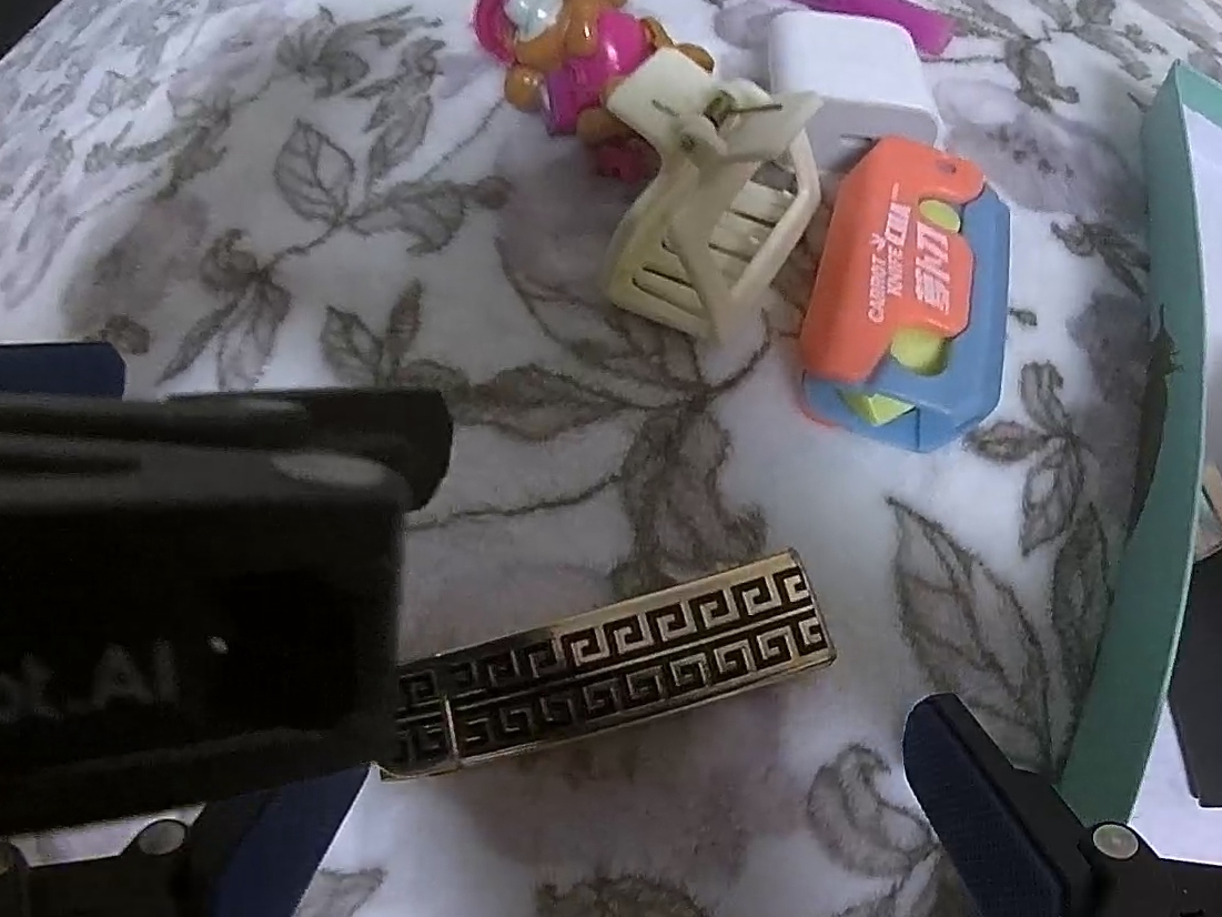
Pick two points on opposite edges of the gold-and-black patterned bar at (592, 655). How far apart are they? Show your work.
Actual size ≈ 1.9 cm
Edges: (580, 615), (614, 727)
Apparent size = √((614 − 580)² + (727 − 615)²) = 117 px
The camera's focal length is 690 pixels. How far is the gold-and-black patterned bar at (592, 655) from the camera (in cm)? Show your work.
Depth = focal length × actual size / apparent size = 690 × 1.9 / 117 = 11.2 cm
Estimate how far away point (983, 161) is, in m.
0.154
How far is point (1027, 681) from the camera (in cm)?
11.3
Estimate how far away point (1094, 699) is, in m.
0.105
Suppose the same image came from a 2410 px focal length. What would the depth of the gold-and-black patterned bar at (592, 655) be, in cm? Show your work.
Depth = focal length × actual size / apparent size = 2410 × 1.9 / 117 = 39.1 cm
